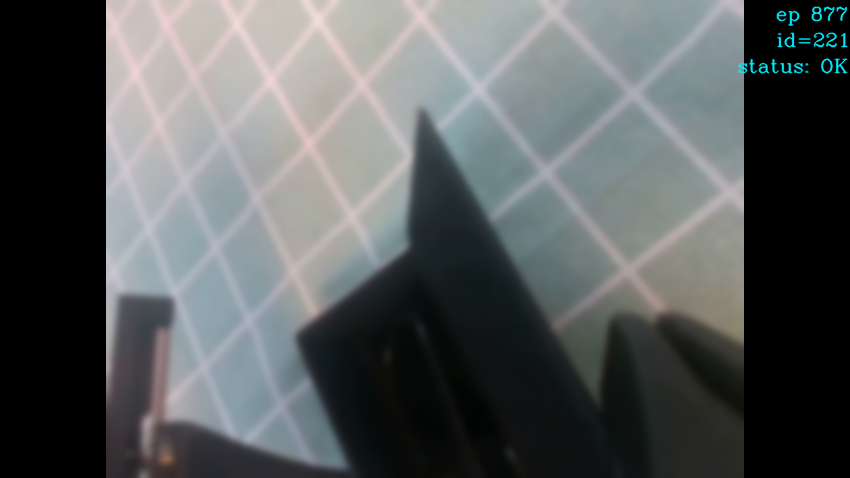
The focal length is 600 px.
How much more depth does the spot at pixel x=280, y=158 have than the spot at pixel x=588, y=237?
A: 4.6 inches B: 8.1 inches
A: 4.6 inches
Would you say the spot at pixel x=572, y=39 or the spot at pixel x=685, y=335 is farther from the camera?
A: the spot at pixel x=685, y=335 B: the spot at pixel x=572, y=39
B: the spot at pixel x=572, y=39
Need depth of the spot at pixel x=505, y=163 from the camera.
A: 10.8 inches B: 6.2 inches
A: 10.8 inches
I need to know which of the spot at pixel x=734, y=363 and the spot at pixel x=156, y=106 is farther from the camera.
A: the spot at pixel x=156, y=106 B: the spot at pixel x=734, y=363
A: the spot at pixel x=156, y=106
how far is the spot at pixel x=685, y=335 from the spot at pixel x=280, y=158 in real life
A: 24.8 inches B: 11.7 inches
B: 11.7 inches
